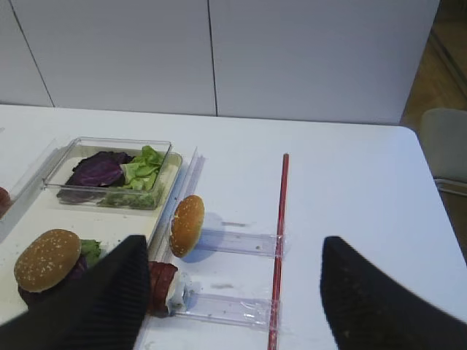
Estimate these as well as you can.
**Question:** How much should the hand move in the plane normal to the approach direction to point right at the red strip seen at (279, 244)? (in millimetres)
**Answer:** Right 71 mm, down 246 mm

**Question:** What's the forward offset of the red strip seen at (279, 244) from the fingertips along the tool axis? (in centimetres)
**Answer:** About 36.9 cm

